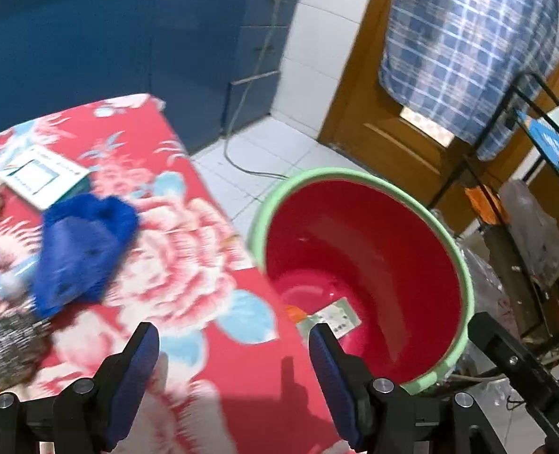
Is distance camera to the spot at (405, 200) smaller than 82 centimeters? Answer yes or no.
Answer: yes
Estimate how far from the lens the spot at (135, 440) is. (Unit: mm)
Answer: 108 millimeters
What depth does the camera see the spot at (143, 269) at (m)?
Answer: 0.174 meters
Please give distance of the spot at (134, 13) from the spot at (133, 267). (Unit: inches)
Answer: 26.0 inches
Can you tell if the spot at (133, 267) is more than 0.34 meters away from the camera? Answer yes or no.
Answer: no
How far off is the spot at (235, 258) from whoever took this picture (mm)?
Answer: 199 millimeters
